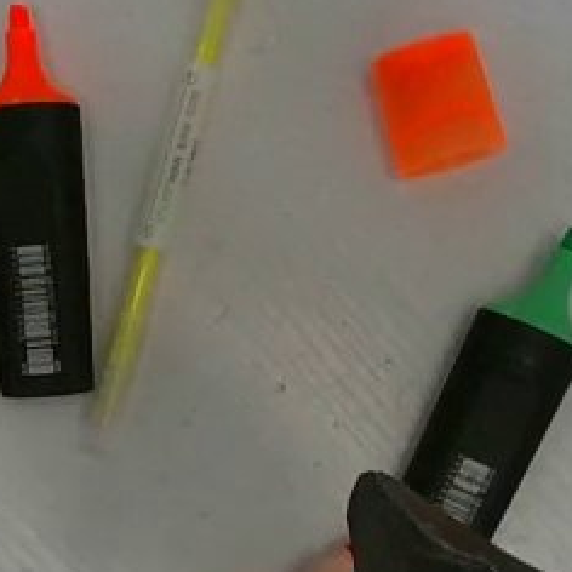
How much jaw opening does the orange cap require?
approx. 2.7 cm

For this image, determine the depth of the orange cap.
approx. 23.2 cm

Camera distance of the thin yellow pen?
approx. 24.4 cm

